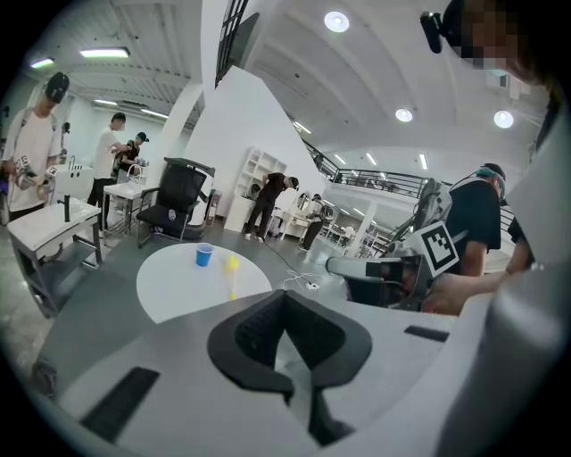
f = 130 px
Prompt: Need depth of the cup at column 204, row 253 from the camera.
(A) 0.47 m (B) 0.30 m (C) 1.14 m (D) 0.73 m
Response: A

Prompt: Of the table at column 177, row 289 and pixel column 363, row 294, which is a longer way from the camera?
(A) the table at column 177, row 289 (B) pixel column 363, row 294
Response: A

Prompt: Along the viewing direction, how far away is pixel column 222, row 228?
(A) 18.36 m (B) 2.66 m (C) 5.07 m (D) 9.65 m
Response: B

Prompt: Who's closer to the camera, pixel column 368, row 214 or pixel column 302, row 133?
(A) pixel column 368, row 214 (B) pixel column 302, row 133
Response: A

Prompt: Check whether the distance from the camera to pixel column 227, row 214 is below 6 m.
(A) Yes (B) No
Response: A

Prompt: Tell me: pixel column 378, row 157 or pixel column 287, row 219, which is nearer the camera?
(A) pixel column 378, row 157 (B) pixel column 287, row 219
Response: B

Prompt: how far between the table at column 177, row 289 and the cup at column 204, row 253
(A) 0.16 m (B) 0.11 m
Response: A

